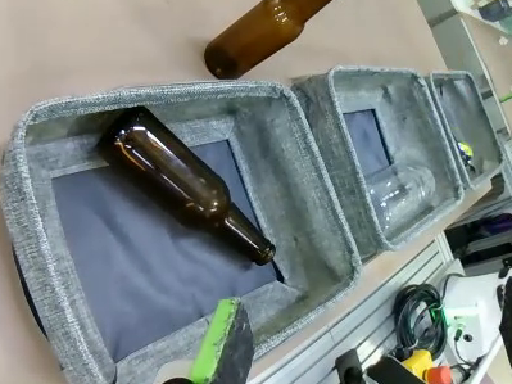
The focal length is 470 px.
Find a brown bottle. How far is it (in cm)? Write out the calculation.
Location: (275, 22)
Endpoints: (264, 0), (294, 39)
Size in the image = sqrt((294 - 264)^2 + (39 - 0)^2) = 49 px
Physical size ≈ 5.0 cm
Depth = focal length * physical size / size in the image = 470 * 5.0 / 49 = 48.0 cm
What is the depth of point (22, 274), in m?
0.279
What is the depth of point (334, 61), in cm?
72.2
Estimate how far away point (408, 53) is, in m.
0.962
